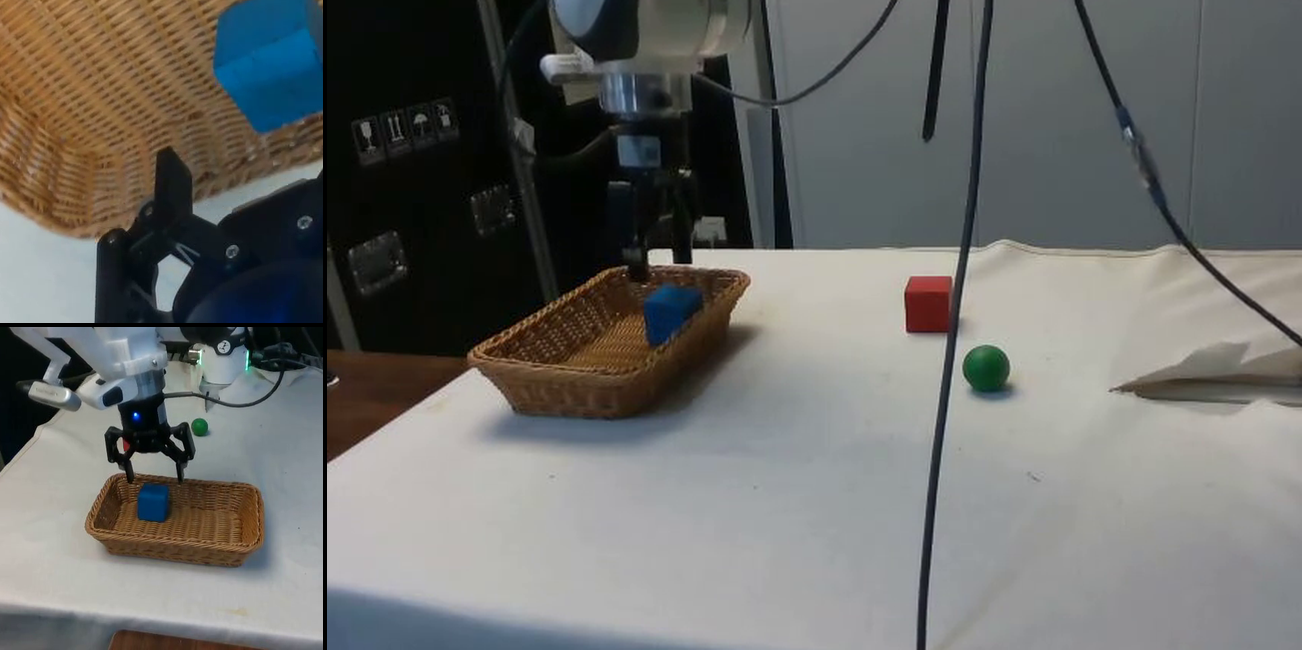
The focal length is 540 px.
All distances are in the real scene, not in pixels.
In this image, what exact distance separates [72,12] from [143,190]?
0.385 ft

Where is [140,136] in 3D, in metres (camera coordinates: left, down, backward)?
(0.014, -0.017, -0.369)

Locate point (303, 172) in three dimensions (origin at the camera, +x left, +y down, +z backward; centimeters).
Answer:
(-10.2, 0.8, -38.4)

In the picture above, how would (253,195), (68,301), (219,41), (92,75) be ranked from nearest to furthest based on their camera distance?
(219,41), (92,75), (253,195), (68,301)

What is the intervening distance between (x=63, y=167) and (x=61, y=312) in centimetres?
23.5

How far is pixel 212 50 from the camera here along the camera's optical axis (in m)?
0.318

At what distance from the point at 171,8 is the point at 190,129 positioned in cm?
7.9

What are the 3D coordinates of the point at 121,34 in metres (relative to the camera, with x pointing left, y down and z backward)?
(0.023, -0.073, -0.319)

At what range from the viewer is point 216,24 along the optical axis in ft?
1.006

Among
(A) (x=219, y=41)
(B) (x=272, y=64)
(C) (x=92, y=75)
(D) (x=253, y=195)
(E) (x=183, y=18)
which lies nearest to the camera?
(B) (x=272, y=64)

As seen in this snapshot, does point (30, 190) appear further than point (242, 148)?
Yes

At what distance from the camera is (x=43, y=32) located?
326 mm

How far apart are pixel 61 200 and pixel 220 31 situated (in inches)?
6.49

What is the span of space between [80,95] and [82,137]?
0.035 m

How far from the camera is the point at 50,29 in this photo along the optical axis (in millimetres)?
324

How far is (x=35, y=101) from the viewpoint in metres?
0.360

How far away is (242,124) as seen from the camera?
331 mm

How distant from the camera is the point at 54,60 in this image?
1.107 ft

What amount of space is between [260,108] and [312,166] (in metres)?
0.120

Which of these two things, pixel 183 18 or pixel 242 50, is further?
pixel 183 18

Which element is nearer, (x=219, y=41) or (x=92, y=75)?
(x=219, y=41)

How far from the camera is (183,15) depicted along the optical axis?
0.306 meters

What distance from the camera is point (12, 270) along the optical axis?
520 millimetres
